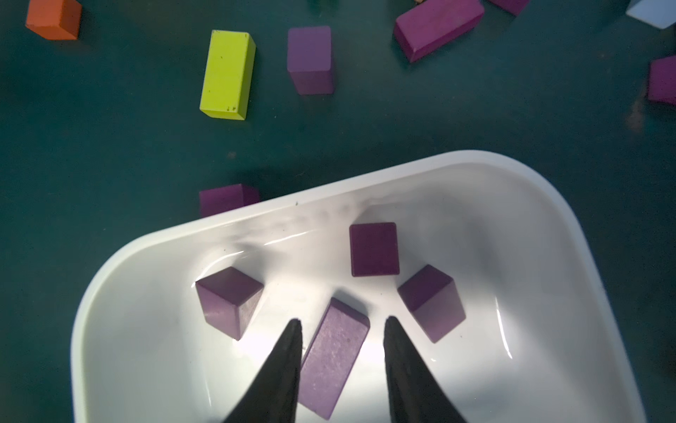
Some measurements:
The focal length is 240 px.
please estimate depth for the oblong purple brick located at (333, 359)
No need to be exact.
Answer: Around 6 inches.
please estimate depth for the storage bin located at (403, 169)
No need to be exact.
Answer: Around 4 inches.
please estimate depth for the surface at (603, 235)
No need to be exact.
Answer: Around 7 inches.
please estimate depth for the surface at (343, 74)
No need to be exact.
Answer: Around 8 inches.
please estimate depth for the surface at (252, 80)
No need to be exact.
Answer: Around 8 inches.
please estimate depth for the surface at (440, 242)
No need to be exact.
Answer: Around 7 inches.
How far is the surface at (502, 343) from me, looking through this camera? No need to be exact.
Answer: About 6 inches from the camera.
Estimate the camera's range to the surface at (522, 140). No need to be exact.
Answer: Its depth is about 7 inches.
